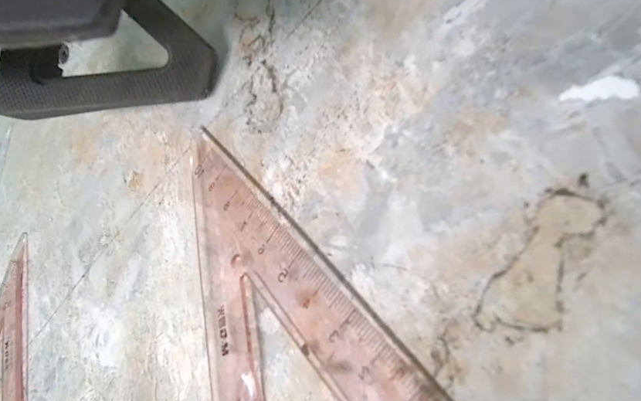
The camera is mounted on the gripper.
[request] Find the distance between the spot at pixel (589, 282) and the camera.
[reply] 86 mm
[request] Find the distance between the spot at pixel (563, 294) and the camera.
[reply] 87 mm
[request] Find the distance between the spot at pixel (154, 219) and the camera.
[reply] 159 mm
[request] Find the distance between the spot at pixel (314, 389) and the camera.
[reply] 107 mm
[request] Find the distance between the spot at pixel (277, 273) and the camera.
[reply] 123 mm
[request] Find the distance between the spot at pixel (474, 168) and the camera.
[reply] 102 mm
